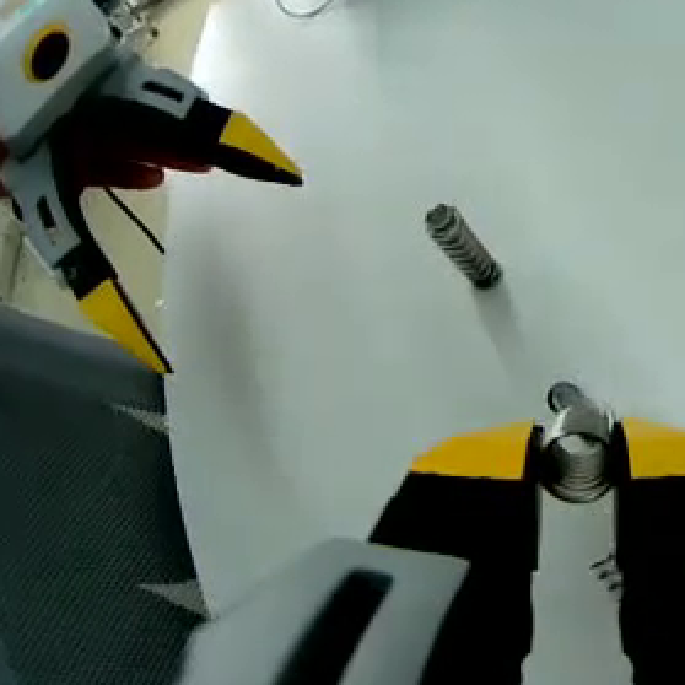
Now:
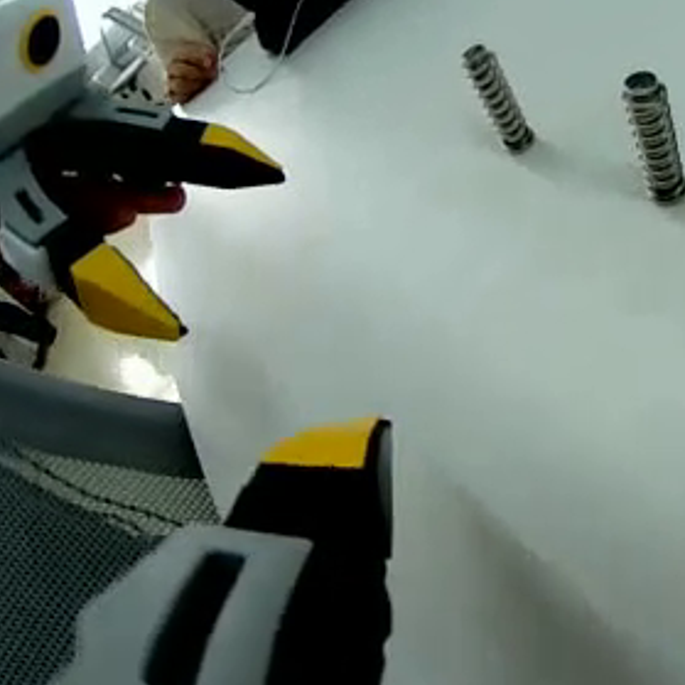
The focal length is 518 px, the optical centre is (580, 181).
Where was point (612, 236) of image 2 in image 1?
hidden
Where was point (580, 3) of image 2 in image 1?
[632, 89]
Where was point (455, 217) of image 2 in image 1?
[405, 329]
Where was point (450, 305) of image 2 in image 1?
[373, 419]
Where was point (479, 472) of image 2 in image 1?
hidden
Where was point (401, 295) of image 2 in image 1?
[341, 383]
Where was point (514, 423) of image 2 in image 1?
hidden
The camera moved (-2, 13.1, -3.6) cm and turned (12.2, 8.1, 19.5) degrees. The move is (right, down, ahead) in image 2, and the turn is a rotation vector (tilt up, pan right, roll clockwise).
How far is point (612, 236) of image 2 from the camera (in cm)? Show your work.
Match in image 1: hidden, so can't triangulate
Estimated depth: about 20.3 cm
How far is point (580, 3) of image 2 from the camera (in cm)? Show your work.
Match in image 1: (632, 89)
Lens distortion: too large to triangulate
Estimated depth: about 34.0 cm
